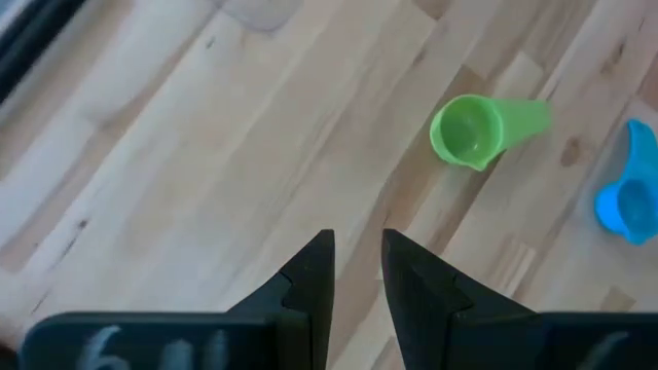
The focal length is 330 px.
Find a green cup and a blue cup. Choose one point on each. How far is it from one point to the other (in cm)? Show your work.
Green cup: at (480, 124), depth ~ 32.0 cm
Blue cup: at (627, 199), depth ~ 33.8 cm
Difference across the image ~ 17.6 cm
Depth difference = 33.8 - 32.0 = 1.8 cm
Total distance = sqrt(difference across the image**2 + depth difference**2) = sqrt(17.6**2 + 1.8**2) = 17.7 cm
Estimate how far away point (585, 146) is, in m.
0.357
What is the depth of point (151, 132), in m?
0.301
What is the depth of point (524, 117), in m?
0.307
